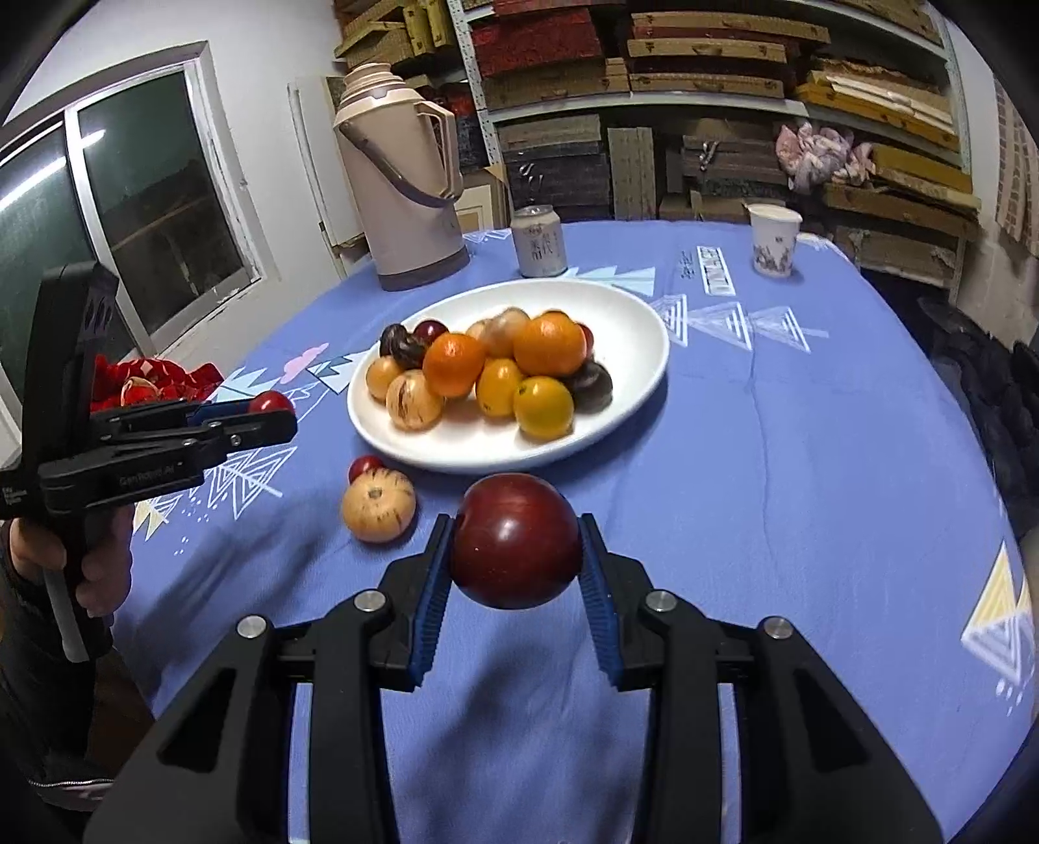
**Hey, can you tell me whether the tan striped fruit located at (x=380, y=506) is closer to the camera or farther from it than the dark red plum?**
farther

**So the gripper opens to 50mm. Is the dark red plum narrow enough for it?**
Yep

